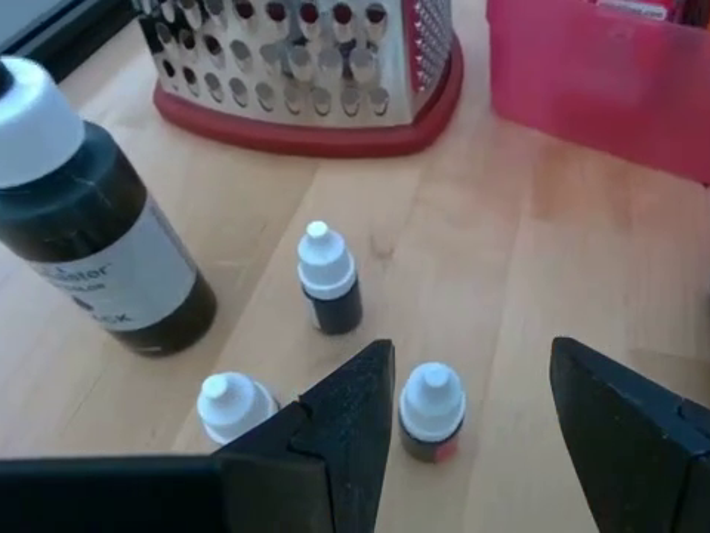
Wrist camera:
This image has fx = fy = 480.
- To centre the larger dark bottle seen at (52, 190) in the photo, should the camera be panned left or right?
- left
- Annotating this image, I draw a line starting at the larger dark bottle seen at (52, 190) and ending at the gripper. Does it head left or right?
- right
